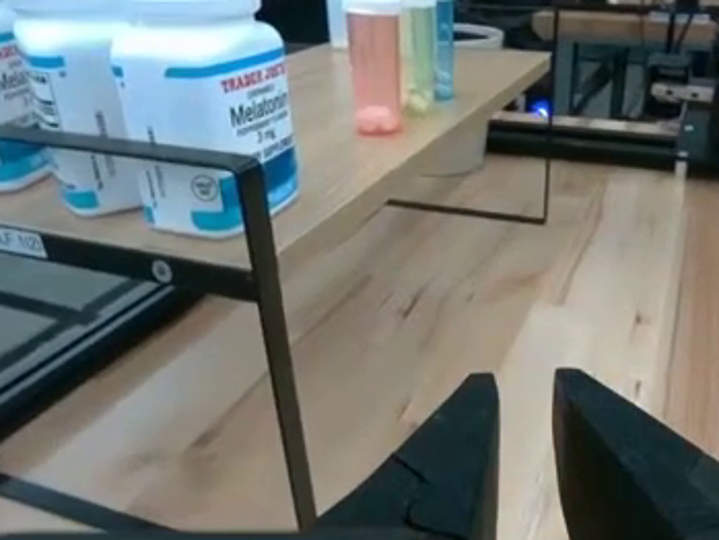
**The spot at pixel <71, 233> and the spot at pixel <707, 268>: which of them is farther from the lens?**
spot at pixel <707, 268>

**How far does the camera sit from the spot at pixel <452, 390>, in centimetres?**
38.1

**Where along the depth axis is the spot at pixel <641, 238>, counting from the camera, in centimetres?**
54.0

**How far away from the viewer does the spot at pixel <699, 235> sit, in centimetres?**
53.6

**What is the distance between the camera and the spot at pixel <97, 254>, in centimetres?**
23.3

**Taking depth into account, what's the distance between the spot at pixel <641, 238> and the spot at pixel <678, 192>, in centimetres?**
12.5

